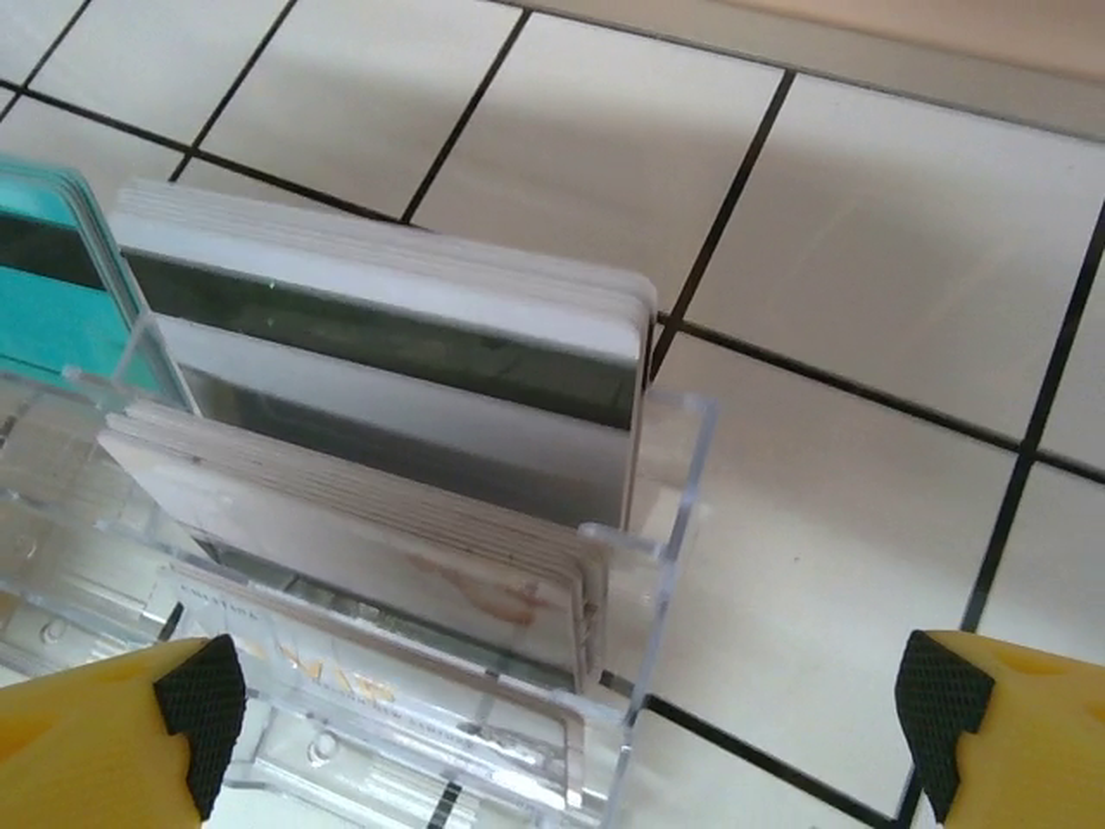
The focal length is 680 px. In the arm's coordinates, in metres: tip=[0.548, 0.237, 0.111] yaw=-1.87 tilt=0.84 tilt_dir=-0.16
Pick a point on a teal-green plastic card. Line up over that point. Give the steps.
Teal-green plastic card: pixel (52, 259)
Where the gripper would land: (619, 679)
Gap right in the image ~ -0.090 m
Gap up in the image ~ 0.070 m
Image right, in the arm's axes = (cos(yaw), sin(yaw)) = (cos(-1.87), sin(-1.87)) = (-0.295, -0.956)
Image up, in the arm's axes = (-sin(yaw), cos(yaw)) = (0.956, -0.295)
Move = gap right * image right + gap up * image up = -0.090 * (-0.295, -0.956) + 0.070 * (0.956, -0.295) = (0.093, 0.065) m
Goal = tip + move = (0.548, 0.237) + (0.093, 0.065) = (0.641, 0.302) m
Distance to move = sqrt(0.093**2 + 0.065**2) = 0.113 m
Already lined up (within 0.02 m)? 0.113 >= 0.02, so no
